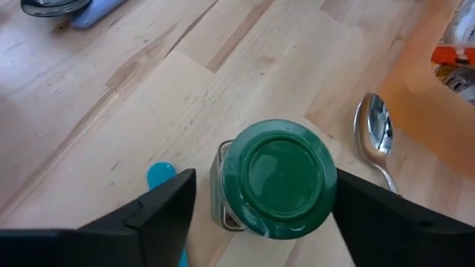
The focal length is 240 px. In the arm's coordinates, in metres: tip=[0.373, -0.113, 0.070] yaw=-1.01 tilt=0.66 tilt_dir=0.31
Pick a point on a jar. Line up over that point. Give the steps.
Jar: at (272, 171)
Spot straight below the gripper: (262, 178)
Offset right in the picture ≈ -0.001 m
Offset up in the picture ≈ 0.000 m
Picture right, in the arm's axes = (cos(yaw), sin(yaw)) = (cos(-1.01), sin(-1.01)) = (0.532, -0.847)
Picture up, in the arm's axes = (-sin(yaw), cos(yaw)) = (0.847, 0.532)
Move = offset right × picture right + offset up × picture up = -0.001 × (0.532, -0.847) + 0.000 × (0.847, 0.532) = (-0.001, 0.001) m
Goal = tip + move = (0.373, -0.113) + (-0.001, 0.001) = (0.372, -0.112) m
Length of the move = √((-0.001)² + 0.001²) = 0.001 m
Lined up to begin with (within 0.02 m)? 0.001 < 0.02, so yes
